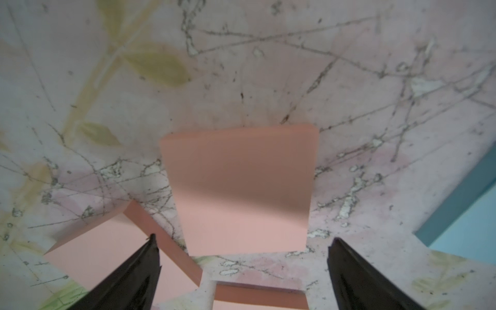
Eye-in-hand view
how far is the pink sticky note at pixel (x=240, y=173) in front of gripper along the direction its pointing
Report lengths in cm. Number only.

1.5

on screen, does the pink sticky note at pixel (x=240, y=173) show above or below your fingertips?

above

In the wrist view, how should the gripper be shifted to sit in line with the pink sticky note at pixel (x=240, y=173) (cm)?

0.2 left, 3.6 up

